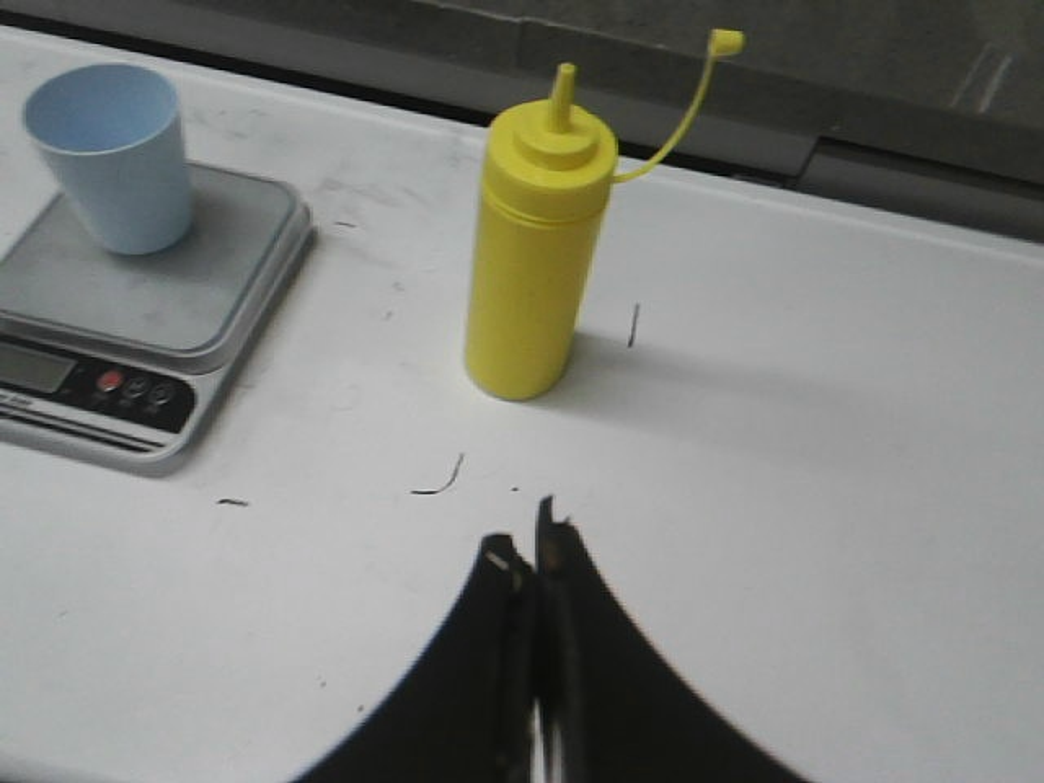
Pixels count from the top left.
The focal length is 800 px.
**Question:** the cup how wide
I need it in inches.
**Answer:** 2.7 in.

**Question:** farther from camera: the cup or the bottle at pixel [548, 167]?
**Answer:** The cup.

